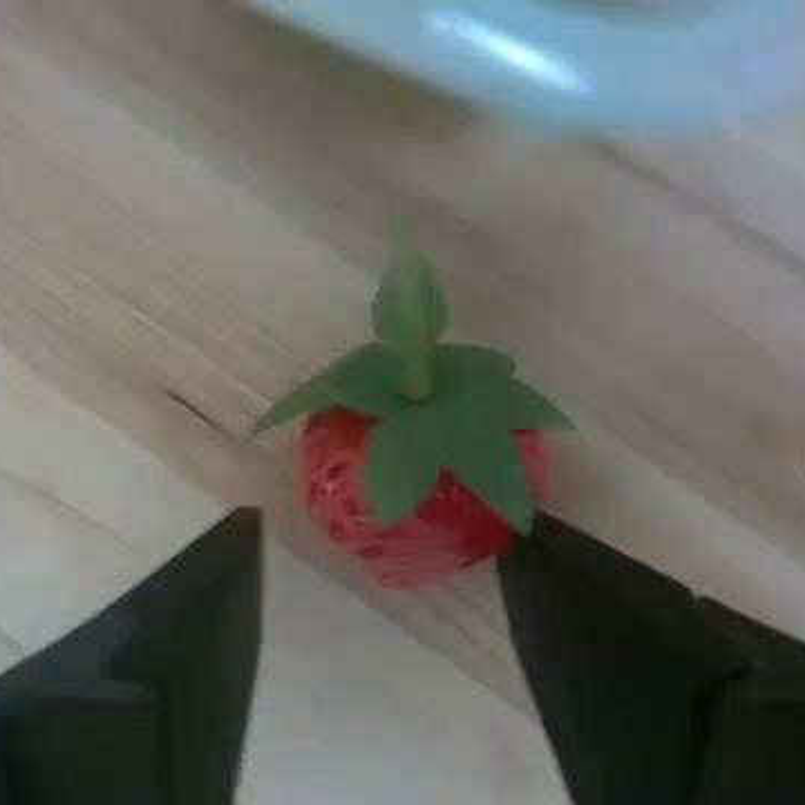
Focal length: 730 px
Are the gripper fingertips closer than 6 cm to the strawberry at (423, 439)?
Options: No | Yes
Yes

